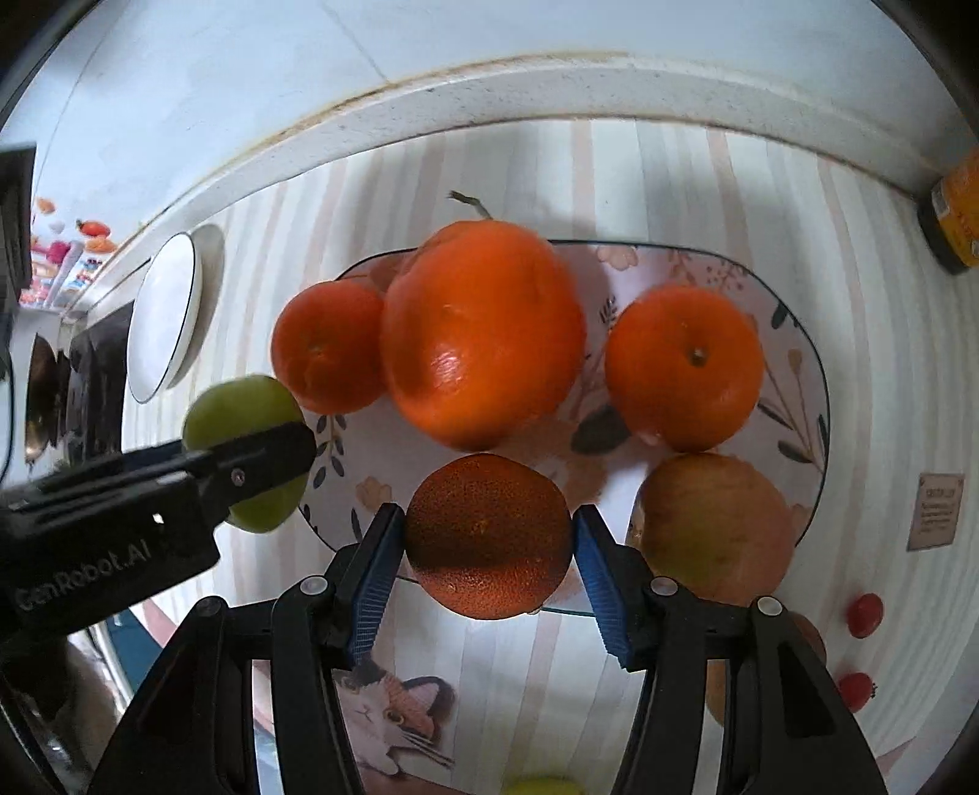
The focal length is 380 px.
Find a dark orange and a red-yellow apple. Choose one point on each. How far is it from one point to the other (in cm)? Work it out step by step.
Dark orange: pixel (487, 535), depth ≈ 9.6 cm
Red-yellow apple: pixel (713, 525), depth ≈ 9.3 cm
Offset in the image plane ≈ 6.5 cm
Depth offset = 9.6 − 9.3 = 0.3 cm
Straight-line distance = √(offset in the image plane² + depth offset²) = √(6.5² + 0.3²) = 6.5 cm
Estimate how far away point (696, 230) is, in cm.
15.6
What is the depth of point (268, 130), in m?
0.190
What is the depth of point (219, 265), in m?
0.263
